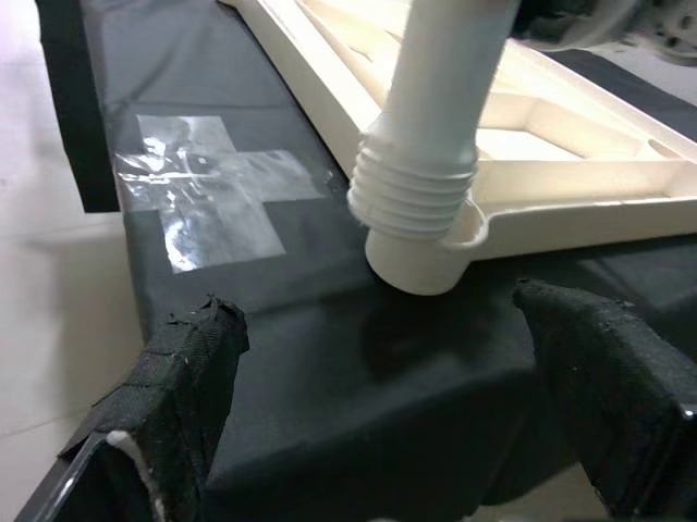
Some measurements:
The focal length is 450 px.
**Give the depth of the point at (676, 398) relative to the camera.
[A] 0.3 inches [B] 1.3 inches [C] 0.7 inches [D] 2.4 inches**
D

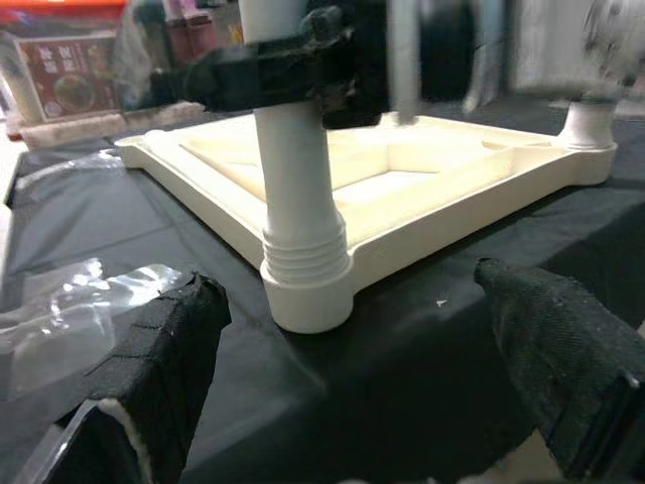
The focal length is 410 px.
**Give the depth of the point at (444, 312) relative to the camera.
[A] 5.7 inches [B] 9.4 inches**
B

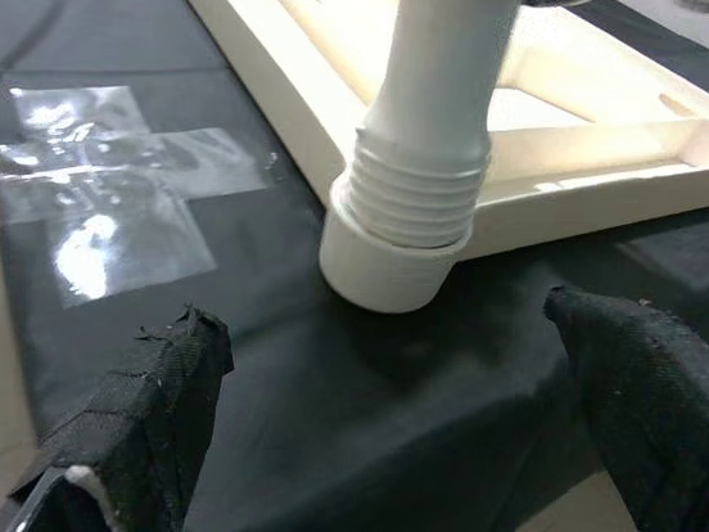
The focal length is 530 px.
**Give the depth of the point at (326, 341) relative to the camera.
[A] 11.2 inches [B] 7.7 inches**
B

